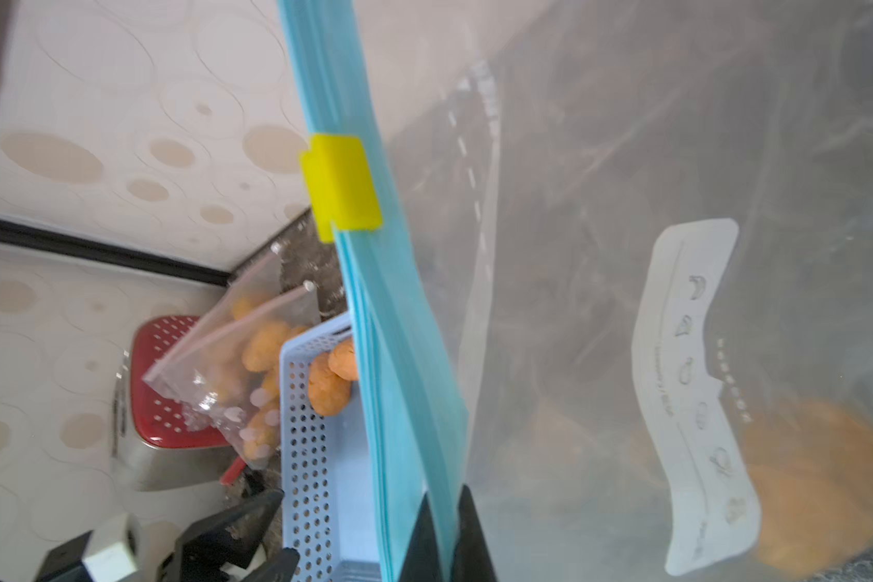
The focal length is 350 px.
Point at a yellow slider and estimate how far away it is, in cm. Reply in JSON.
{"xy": [341, 187], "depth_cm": 6.9}
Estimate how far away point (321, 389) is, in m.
0.494
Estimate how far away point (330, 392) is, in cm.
49.4
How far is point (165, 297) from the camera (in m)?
0.797
